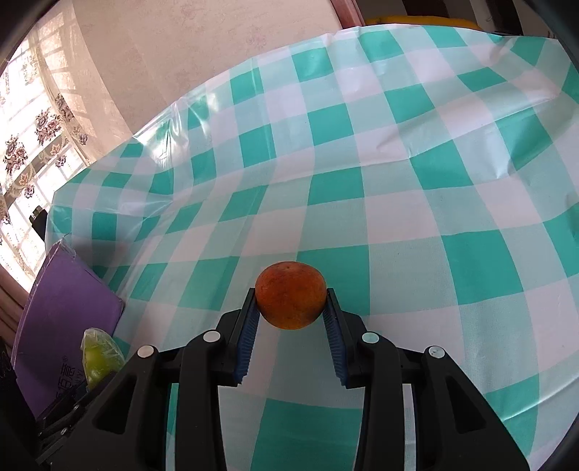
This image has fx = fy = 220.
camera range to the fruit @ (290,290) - 10.3 centimeters
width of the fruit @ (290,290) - 3.5 centimeters
